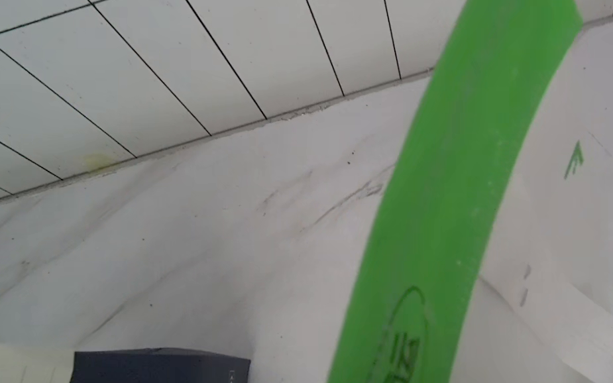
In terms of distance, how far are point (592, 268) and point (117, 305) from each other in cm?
37.1

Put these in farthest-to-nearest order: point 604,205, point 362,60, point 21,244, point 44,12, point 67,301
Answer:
point 21,244, point 67,301, point 362,60, point 44,12, point 604,205

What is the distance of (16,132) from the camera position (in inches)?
17.04

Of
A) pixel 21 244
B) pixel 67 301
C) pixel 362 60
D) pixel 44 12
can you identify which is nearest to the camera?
pixel 44 12

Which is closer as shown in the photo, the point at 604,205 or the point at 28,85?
the point at 604,205

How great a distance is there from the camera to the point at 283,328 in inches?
13.45

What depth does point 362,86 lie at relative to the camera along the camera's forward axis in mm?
414

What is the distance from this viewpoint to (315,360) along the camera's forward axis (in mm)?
324

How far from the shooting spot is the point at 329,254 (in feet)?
1.162

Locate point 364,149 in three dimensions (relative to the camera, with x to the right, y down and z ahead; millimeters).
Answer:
(52, -33, 382)

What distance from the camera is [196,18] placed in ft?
1.144

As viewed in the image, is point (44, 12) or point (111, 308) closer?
point (44, 12)

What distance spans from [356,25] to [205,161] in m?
0.176

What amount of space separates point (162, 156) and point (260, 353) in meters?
0.214

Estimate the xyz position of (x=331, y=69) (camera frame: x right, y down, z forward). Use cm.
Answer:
(2.5, -9.8, 39.7)

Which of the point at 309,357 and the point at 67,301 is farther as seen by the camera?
the point at 67,301

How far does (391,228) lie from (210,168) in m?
0.371

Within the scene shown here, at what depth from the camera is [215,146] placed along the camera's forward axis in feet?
1.419

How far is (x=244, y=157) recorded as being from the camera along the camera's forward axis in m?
0.418

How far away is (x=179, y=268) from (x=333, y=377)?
349 mm

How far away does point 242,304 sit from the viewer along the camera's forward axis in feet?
1.186

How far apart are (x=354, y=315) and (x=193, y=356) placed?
237 millimetres

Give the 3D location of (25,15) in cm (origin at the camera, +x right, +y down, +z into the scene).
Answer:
(-17.5, -10.5, 34.3)
